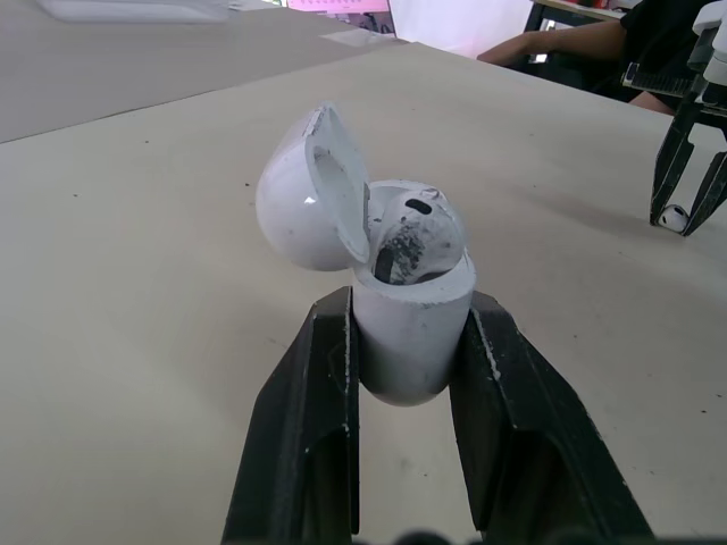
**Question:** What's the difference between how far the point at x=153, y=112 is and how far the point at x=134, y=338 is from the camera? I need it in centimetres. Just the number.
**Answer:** 14.5

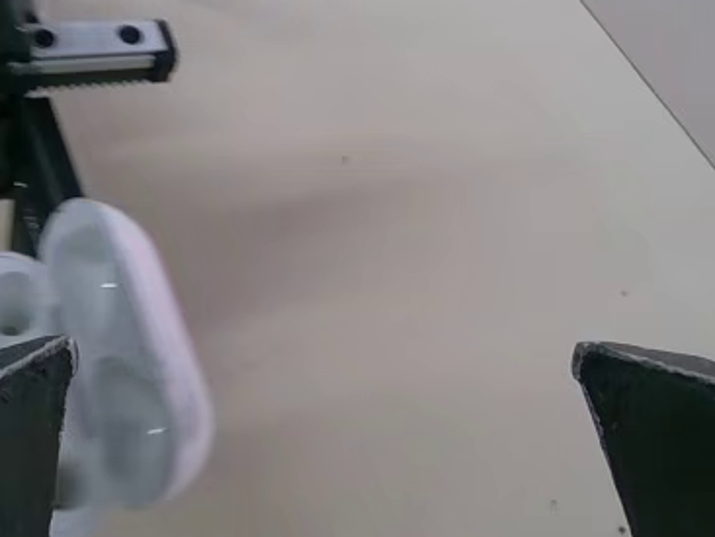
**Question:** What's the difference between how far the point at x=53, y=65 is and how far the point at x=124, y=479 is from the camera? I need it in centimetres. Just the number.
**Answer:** 3.1

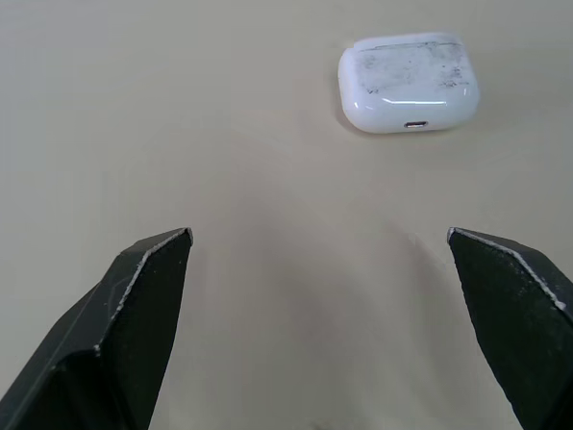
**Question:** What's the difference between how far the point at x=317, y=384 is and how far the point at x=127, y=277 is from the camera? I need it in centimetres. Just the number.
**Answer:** 3.2

